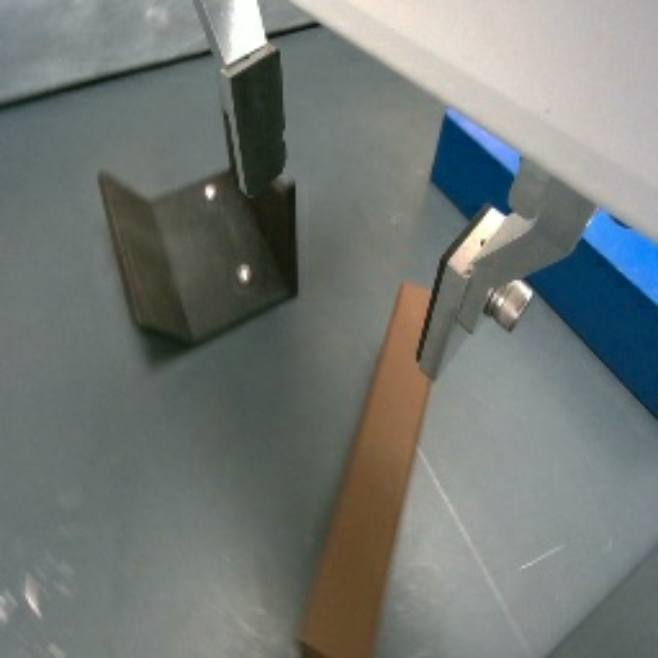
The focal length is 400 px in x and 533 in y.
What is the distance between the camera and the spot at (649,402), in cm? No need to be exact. 25 cm
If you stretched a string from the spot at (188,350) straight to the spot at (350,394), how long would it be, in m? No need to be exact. 0.11 m
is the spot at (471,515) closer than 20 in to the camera yes
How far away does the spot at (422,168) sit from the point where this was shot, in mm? 364 mm
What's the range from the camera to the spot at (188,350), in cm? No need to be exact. 27 cm
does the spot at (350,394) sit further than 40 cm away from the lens no
